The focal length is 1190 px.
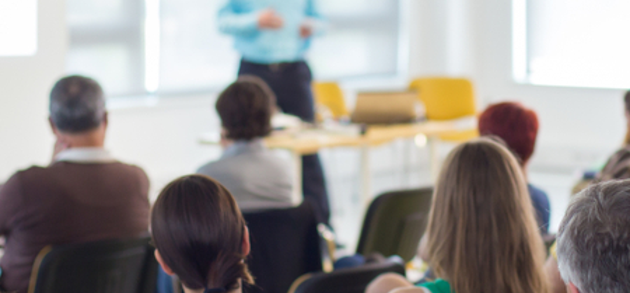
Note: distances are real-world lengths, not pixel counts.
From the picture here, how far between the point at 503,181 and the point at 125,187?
5.37 ft

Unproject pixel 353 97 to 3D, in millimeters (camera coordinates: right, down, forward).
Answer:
(296, -375, 9070)

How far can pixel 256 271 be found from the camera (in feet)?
11.4

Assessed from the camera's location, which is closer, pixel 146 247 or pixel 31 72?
pixel 146 247

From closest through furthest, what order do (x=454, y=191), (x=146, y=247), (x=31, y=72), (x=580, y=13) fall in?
(x=454, y=191), (x=146, y=247), (x=31, y=72), (x=580, y=13)

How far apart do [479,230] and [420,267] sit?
1.44 meters

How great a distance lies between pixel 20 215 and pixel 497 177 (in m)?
1.72

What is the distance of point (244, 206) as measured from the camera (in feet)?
12.9

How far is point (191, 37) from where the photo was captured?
27.4 feet

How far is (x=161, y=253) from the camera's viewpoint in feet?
7.16

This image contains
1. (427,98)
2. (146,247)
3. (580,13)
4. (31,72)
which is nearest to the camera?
(146,247)

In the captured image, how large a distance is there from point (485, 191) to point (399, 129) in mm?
4007

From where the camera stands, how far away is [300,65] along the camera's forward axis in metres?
6.67

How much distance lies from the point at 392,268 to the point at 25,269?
1180 millimetres

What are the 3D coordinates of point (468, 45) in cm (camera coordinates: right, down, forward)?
(129, -85, 989)

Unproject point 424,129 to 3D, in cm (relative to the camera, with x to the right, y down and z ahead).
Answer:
(61, -9, 650)

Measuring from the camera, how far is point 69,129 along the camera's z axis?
3.94 metres

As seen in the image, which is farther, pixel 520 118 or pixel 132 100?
pixel 132 100

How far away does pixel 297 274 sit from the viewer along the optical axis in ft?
11.7

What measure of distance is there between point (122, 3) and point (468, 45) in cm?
317

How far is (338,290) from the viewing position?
3077 mm

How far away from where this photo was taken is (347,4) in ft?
30.4

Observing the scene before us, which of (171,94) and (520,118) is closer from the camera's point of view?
(520,118)
